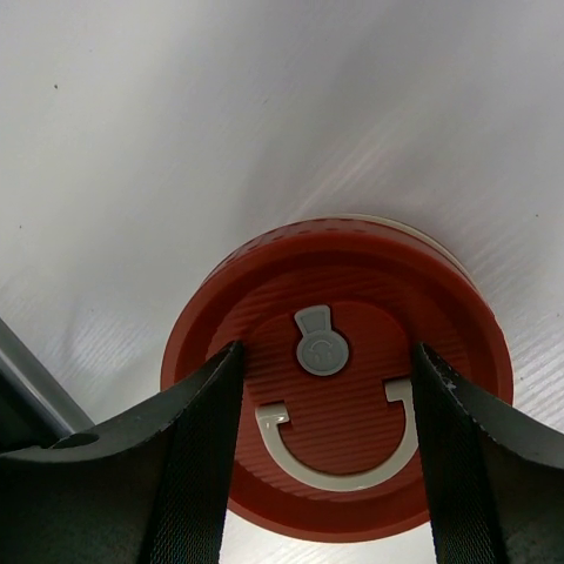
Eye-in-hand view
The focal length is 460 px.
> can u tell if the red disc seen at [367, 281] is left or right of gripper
Relative to my fingers, the red disc is on my right.
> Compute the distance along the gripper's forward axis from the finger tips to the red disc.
The red disc lies ahead of the gripper tips, along the gripper axis, by 0.4 inches.
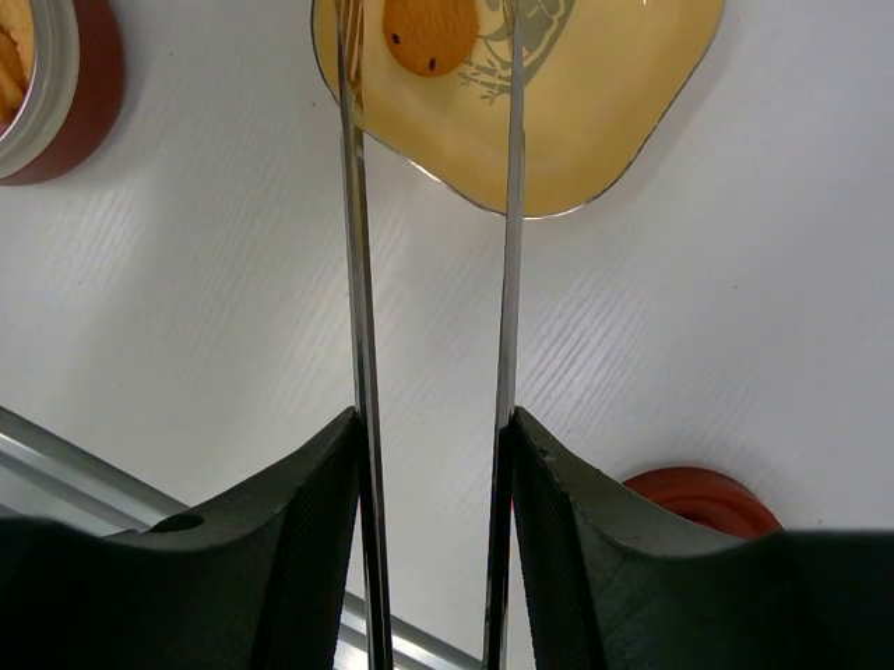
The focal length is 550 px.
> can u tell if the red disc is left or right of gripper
Relative to my fingers, the red disc is on my right.
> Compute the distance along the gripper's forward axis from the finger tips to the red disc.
The red disc lies ahead of the gripper tips, along the gripper axis, by 1.4 inches.
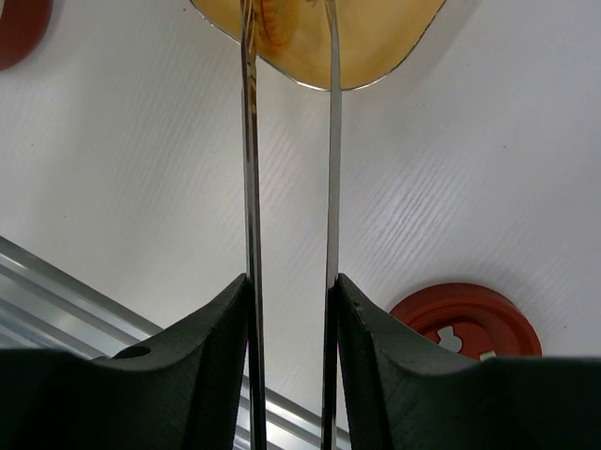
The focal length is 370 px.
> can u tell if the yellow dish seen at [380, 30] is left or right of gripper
Relative to my fingers, the yellow dish is on my right.
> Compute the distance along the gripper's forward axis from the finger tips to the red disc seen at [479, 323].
The red disc seen at [479, 323] lies ahead of the gripper tips, along the gripper axis, by 1.3 inches.
